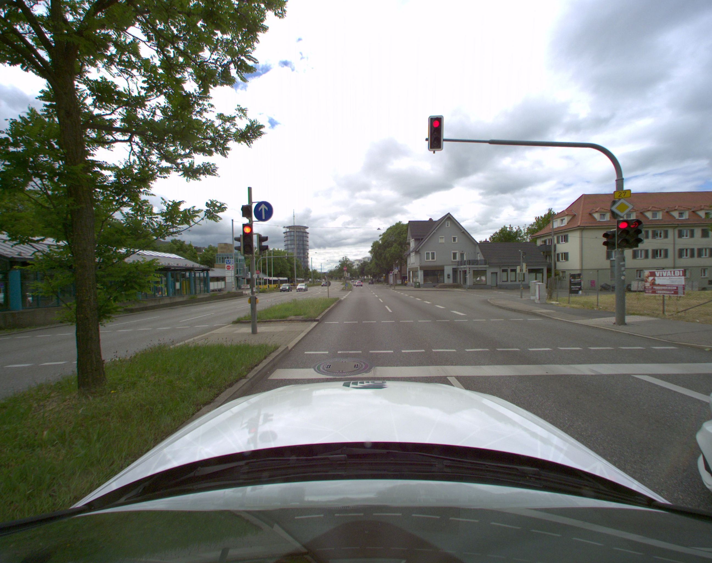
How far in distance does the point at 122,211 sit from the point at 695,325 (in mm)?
13196

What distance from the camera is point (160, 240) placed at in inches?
139

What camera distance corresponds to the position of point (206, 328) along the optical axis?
366 inches

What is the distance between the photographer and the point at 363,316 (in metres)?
11.2

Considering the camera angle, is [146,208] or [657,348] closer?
[146,208]

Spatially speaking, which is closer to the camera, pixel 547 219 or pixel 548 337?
pixel 548 337

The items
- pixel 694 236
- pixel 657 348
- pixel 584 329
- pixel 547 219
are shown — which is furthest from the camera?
pixel 547 219

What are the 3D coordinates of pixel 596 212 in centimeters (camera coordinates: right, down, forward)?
(3549, -1008, 4007)

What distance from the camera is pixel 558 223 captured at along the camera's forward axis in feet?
146

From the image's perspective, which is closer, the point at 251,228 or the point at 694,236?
the point at 251,228

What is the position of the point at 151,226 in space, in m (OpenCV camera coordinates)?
(-3.10, -0.78, 3.95)

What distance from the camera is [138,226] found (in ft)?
12.4

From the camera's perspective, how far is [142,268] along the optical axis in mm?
3381

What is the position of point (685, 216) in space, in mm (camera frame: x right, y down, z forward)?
(48784, -9439, 40000)

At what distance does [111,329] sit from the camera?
33.6 ft

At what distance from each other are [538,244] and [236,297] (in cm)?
5098

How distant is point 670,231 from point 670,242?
4.90ft

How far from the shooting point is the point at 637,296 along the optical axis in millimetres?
14974

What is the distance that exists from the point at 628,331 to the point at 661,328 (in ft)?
3.03

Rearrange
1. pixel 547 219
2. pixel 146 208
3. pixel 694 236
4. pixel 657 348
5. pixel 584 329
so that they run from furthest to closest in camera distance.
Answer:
pixel 547 219 → pixel 694 236 → pixel 584 329 → pixel 657 348 → pixel 146 208

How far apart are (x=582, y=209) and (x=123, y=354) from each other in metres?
54.7

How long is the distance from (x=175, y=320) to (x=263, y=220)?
7885 mm

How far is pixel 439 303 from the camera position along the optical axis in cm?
1703
